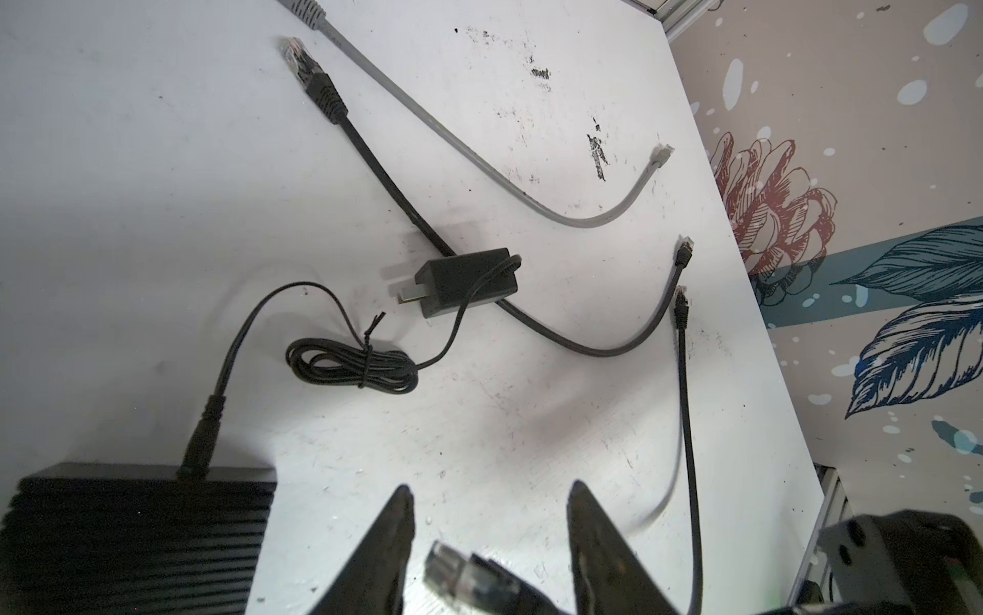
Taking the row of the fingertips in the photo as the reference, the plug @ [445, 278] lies above it.
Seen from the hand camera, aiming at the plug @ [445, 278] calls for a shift up.
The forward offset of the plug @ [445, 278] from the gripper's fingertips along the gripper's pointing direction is 106mm.
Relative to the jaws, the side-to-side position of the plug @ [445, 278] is 21mm left.
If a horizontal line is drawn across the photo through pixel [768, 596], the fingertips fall above it.
